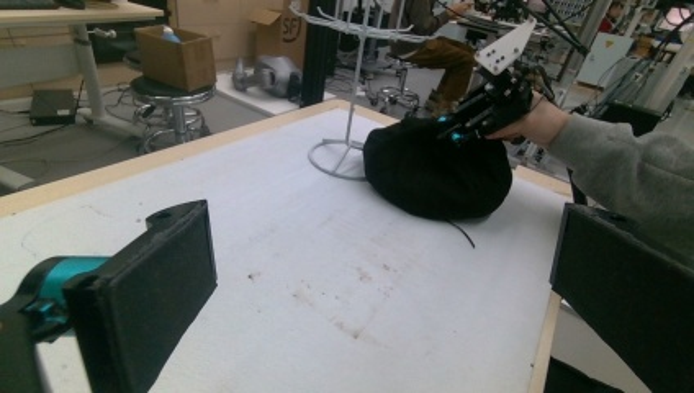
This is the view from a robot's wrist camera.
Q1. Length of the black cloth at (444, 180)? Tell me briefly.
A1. Maybe 21.8cm.

